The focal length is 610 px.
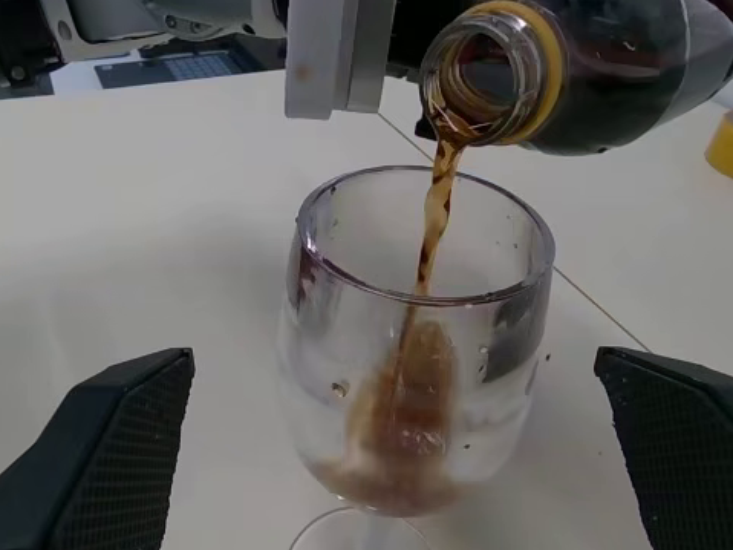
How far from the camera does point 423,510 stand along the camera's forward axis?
0.159 meters

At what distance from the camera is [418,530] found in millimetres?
257

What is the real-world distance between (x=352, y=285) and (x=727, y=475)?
0.254 ft

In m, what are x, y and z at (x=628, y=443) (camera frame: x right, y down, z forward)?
(0.042, 0.027, 0.096)

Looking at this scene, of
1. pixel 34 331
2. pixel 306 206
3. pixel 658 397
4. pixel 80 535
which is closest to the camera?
pixel 80 535

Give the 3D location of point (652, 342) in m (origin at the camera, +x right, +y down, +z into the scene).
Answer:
(0.173, 0.041, 0.369)

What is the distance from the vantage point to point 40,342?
1.055 ft

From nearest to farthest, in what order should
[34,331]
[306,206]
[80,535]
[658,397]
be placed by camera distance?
[80,535]
[658,397]
[306,206]
[34,331]

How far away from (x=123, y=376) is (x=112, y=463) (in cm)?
1.7

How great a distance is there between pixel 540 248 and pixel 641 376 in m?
0.058

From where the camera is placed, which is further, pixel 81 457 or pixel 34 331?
pixel 34 331

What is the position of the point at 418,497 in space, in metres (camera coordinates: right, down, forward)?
(0.013, 0.058, 0.154)

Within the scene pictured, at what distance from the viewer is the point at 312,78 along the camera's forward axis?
0.184 m

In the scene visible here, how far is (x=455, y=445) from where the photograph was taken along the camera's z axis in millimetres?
148

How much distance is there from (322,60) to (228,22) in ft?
0.174

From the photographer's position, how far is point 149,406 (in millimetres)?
79

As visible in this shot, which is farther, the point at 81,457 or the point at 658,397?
the point at 658,397

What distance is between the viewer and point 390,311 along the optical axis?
0.129 meters

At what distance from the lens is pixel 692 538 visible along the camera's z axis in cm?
7.7

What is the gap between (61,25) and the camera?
223 mm
